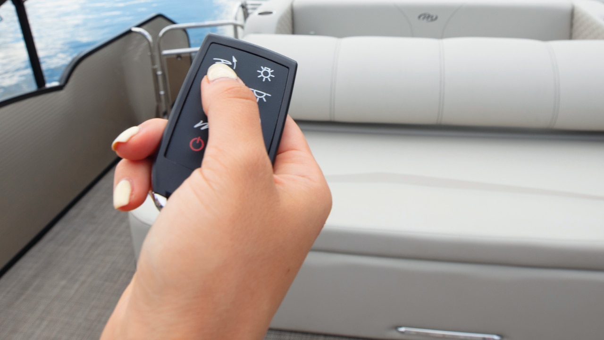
Need depth of the black remote control from the camera.
1. 43 cm
2. 91 cm
3. 20 cm
3.
Need depth of the point at (190, 228) from the camera.
1. 15 cm
2. 8 cm
1.
Need depth of the point at (186, 236) from the camera.
1. 23 cm
2. 53 cm
3. 35 cm
4. 15 cm
4.
Need depth of the point at (173, 271) from the camera.
1. 7 cm
2. 15 cm
2.
Need depth of the point at (245, 150) from the camera.
1. 16 cm
2. 10 cm
1.
